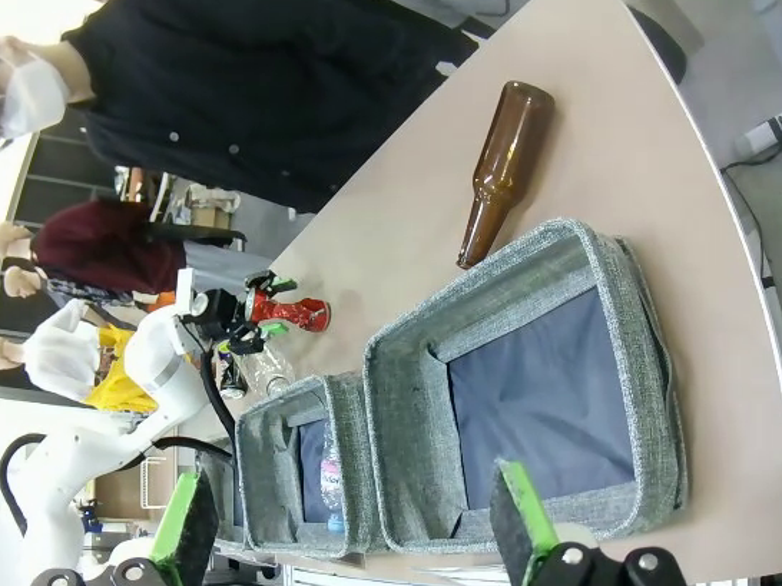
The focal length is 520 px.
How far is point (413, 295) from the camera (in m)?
0.633
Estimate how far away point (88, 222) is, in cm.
198.2
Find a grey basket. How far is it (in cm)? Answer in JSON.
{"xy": [332, 399], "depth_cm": 59.9}
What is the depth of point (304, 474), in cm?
80.7
